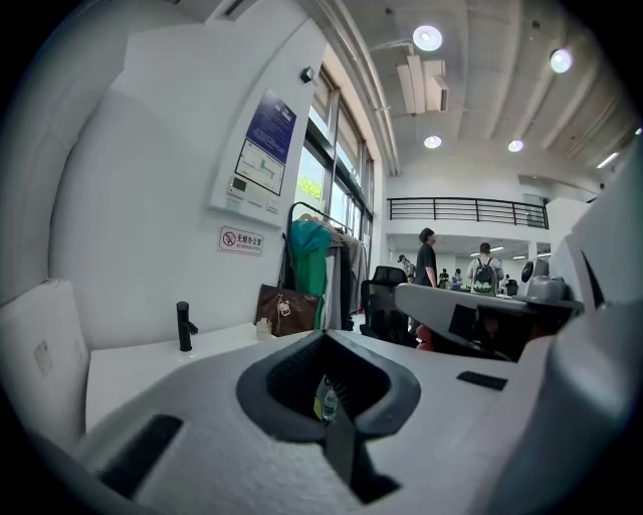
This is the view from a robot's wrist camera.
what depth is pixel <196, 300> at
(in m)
Roughly 0.512 m

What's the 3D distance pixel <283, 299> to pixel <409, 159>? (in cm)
Roughly 669.0 cm

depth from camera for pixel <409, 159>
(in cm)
Roughly 477.6 cm

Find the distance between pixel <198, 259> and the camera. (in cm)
Roughly 52.0 cm

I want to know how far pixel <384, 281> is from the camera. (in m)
Roughly 1.334 m

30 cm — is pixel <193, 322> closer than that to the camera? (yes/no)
No

